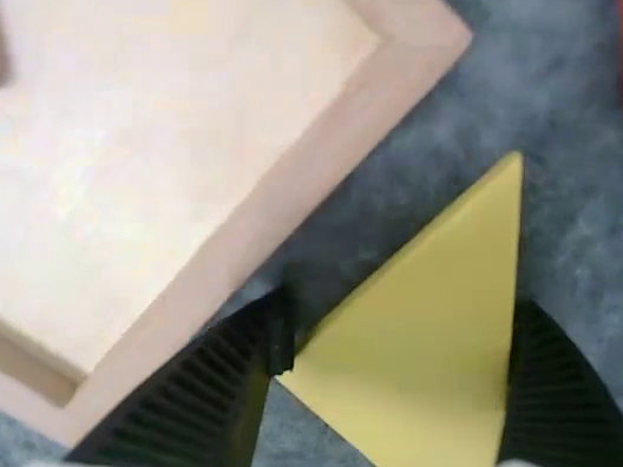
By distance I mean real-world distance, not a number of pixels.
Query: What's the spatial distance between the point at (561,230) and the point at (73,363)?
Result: 0.110m
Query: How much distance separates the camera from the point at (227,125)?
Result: 0.099m
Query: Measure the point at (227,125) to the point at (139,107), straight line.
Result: 0.016m
